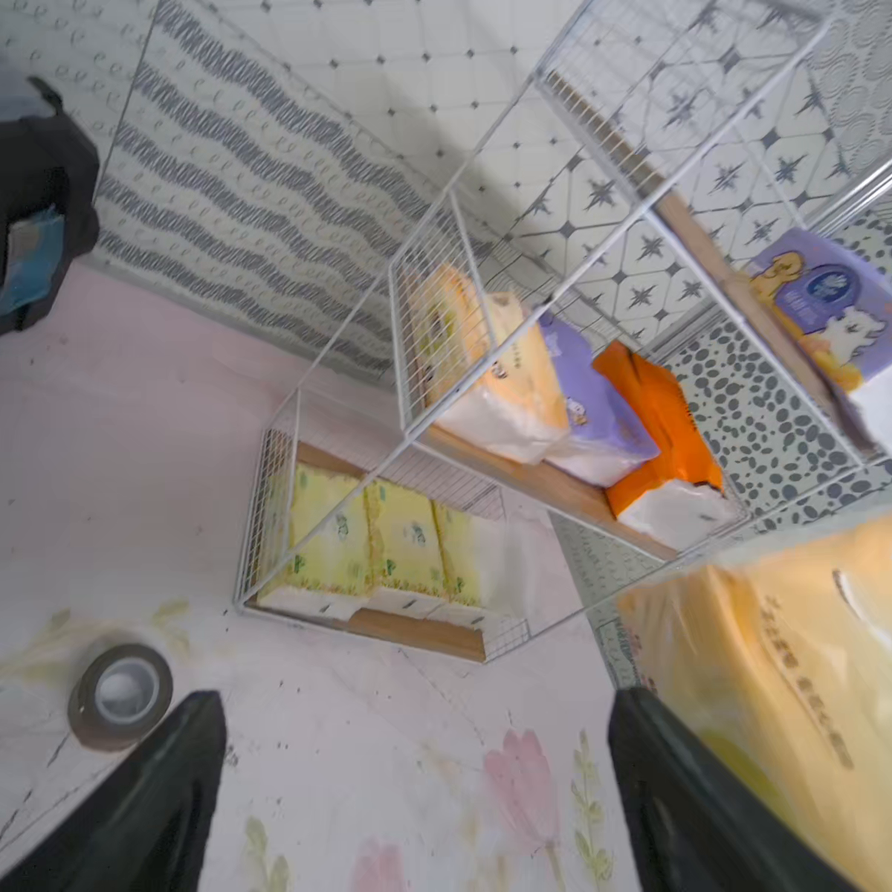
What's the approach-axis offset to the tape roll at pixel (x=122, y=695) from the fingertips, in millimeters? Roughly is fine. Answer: Around 159mm
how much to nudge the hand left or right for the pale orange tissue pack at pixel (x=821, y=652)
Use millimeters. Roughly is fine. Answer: 101mm to the right
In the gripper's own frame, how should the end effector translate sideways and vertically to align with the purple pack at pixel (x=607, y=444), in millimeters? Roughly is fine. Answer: 144mm to the right, 89mm down
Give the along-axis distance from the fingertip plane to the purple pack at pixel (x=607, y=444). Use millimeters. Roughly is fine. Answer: Around 274mm
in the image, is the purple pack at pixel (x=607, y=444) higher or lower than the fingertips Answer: Higher
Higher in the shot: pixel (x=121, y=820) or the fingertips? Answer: The fingertips
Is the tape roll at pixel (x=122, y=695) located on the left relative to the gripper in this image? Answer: Yes
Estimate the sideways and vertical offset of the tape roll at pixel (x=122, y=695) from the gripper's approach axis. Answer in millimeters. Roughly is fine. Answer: 194mm to the left, 204mm down
